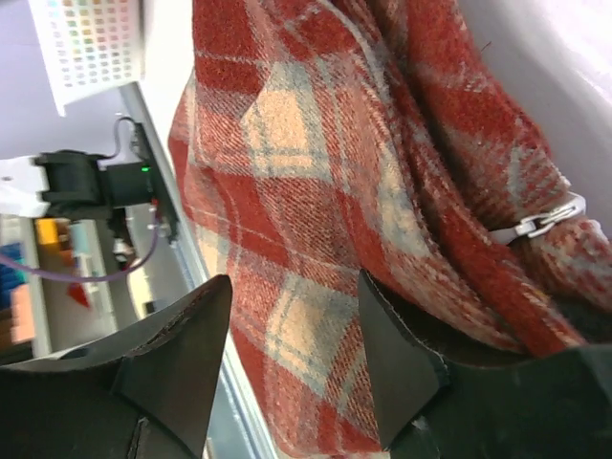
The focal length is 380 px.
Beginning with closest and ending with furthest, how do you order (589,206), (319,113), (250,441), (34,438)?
(34,438)
(589,206)
(319,113)
(250,441)

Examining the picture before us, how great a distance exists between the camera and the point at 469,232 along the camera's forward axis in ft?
0.33

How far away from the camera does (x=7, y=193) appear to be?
0.43 m

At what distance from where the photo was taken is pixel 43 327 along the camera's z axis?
2019 millimetres

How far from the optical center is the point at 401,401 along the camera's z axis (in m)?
0.08

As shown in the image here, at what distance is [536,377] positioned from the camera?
3.9 centimetres

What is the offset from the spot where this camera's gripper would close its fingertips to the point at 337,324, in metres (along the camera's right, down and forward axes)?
(0.018, 0.023, 0.023)

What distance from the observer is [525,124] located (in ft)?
0.28

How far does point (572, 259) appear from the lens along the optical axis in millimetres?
84

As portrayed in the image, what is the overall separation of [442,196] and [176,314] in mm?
80

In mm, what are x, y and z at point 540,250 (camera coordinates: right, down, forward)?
(57, 4, 91)

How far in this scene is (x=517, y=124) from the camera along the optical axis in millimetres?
88

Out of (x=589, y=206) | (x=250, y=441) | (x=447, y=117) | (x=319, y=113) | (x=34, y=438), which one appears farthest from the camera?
(x=250, y=441)

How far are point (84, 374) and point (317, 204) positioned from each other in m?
0.12

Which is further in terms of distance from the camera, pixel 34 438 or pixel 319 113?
pixel 319 113

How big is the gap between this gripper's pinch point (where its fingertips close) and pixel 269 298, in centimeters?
7.0

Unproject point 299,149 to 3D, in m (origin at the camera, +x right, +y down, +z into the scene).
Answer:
(-0.004, -0.036, 0.165)

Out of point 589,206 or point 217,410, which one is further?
point 217,410

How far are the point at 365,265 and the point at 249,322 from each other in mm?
115

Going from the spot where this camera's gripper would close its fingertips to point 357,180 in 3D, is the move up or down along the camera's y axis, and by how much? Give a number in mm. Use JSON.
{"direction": "up", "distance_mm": 38}

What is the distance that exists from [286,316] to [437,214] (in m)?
0.12

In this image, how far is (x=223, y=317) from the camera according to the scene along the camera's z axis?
0.434ft

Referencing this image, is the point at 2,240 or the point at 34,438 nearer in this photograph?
the point at 34,438

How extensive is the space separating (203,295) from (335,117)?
0.261ft

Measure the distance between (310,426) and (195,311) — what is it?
12.9 centimetres

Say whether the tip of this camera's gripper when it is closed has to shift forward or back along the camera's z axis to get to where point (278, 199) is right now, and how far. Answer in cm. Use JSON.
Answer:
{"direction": "forward", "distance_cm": 3.7}

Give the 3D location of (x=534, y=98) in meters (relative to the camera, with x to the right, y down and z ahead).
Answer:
(0.051, -0.030, 0.085)
